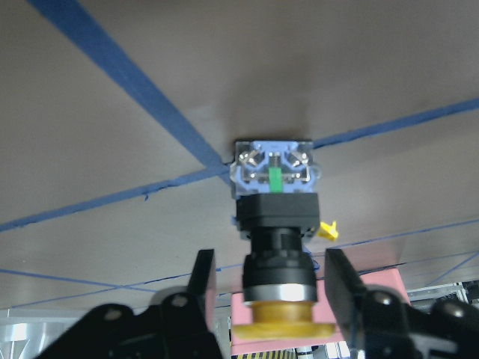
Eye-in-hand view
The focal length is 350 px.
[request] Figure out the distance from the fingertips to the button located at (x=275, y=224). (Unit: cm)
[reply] 3.3
